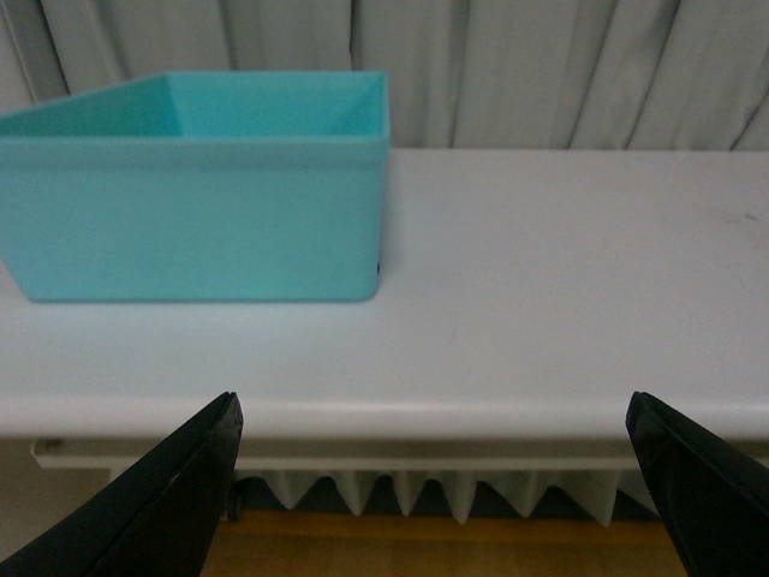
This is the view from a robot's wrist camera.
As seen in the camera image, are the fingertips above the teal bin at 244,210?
No.
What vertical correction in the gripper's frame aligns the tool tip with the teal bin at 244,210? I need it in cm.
Down by 3.0 centimetres.
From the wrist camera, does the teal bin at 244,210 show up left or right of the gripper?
Left.
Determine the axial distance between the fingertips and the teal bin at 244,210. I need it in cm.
~19.5 centimetres.
